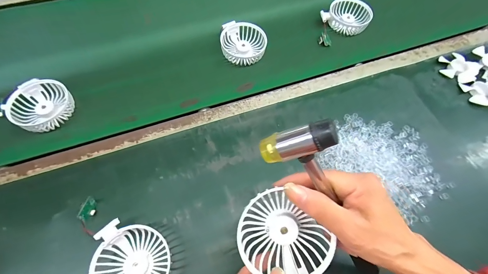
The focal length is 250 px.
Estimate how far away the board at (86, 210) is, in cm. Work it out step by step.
Edge pixels: (92, 196), (83, 221)
Physical size ≈ 3.5 cm
Size in pixels = √((92 − 83)² + (221 − 196)²) = 27 px
Distance from the camera = focal length × physical size / size in pixels = 250 × 3.5 / 27 = 32.4 cm
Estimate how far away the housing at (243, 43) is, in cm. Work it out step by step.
Edge pixels: (220, 43), (267, 43)
Physical size ≈ 9.4 cm
Size in pixels = 267 − 220 = 47 px
Distance from the camera = focal length × physical size / size in pixels = 250 × 9.4 / 47 = 50.0 cm
